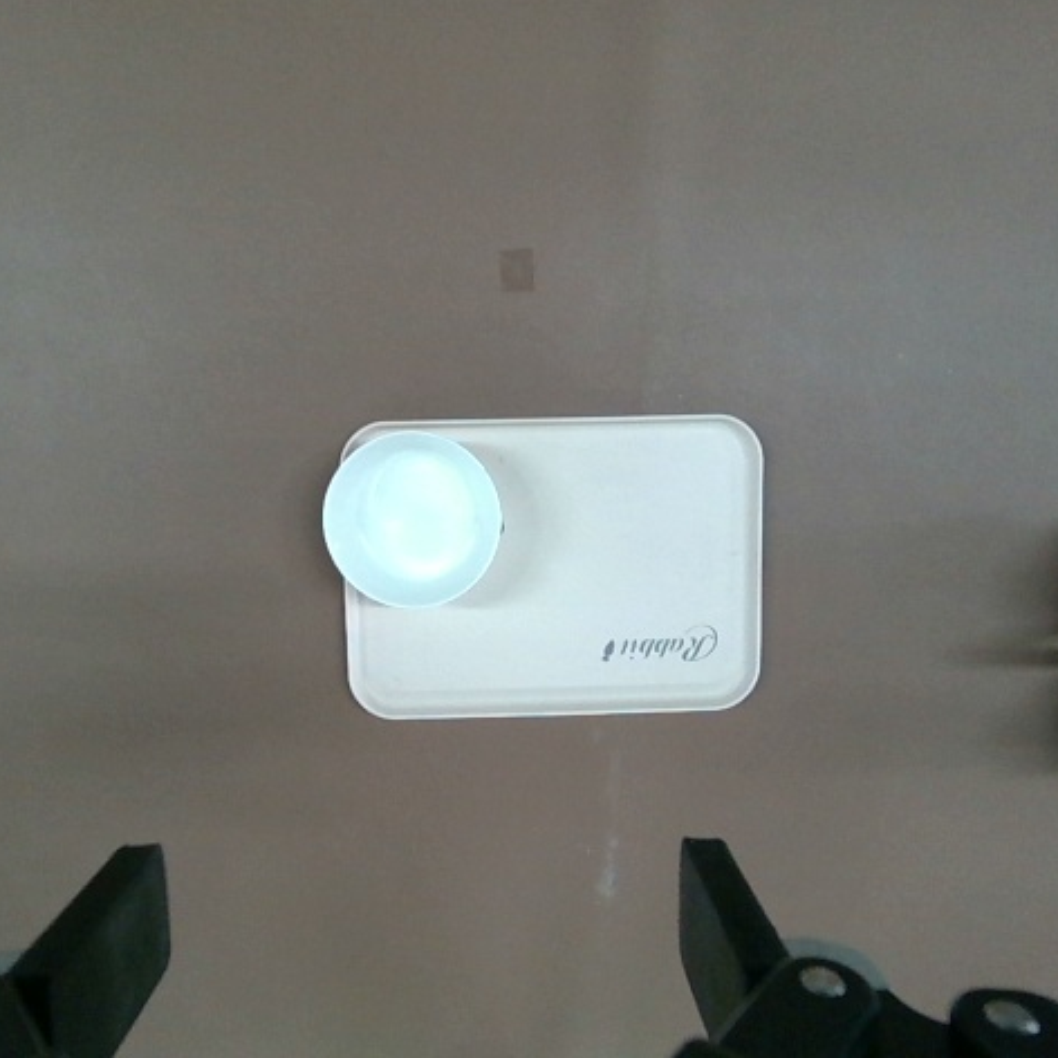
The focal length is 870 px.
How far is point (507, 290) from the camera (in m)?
0.62
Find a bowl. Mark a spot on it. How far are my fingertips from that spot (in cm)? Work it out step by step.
Where the fingertips would meet: pixel (427, 858), depth ~ 16.4 cm
Bowl: pixel (413, 503), depth ~ 61.6 cm
Ahead = object depth - fingertip depth = 61.6 - 16.4 = 45.2 cm
Right of the fingertips ~ -3.8 cm
Down from the fingertips ~ -8.1 cm
Total distance = sqrt(ahead**2 + right**2 + down**2) = sqrt(45.2**2 + (-3.8)**2 + (-8.1)**2) = 46.1 cm
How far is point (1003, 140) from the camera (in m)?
0.61
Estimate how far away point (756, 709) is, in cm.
65.7
